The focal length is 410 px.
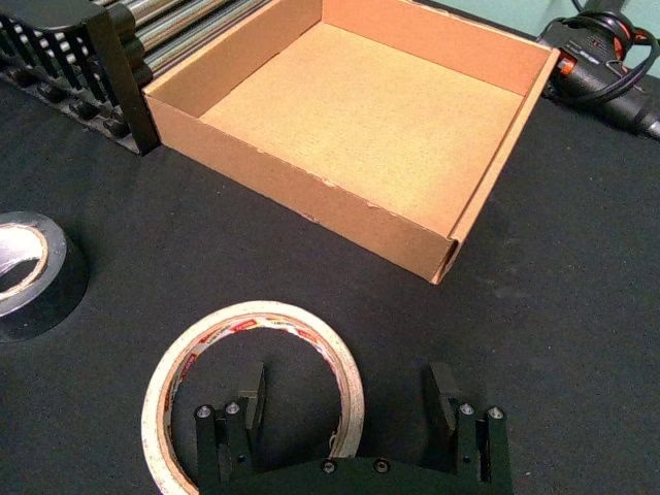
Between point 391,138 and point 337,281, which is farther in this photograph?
point 391,138

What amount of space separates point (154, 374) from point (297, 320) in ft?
0.220

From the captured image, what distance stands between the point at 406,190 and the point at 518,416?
138mm

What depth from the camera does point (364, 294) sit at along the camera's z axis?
0.211 m

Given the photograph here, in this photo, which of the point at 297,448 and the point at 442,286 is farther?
the point at 442,286

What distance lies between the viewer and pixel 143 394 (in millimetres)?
178

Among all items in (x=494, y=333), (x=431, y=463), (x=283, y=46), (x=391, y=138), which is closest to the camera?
(x=431, y=463)

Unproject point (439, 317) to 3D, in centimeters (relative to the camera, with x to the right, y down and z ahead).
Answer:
(5.4, 3.2, 20.6)

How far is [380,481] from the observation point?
0.112 m

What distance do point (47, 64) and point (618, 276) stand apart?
371mm

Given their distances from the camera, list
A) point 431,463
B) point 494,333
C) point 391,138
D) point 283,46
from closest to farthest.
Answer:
point 431,463 < point 494,333 < point 391,138 < point 283,46

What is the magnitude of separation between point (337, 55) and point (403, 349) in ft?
0.824

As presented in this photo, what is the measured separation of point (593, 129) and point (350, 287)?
227 mm

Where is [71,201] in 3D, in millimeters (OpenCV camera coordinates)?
(-153, -31, 237)

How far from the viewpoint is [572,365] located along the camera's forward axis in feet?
0.637

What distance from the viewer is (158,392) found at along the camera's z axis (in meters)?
0.172

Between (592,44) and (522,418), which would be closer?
(522,418)

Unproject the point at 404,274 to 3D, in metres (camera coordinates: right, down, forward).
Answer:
(0.039, 0.011, 0.218)

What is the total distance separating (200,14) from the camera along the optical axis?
253 millimetres

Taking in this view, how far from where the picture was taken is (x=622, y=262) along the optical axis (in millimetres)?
230

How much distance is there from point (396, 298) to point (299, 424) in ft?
0.255

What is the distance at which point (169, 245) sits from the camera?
222 millimetres

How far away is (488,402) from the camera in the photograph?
183mm
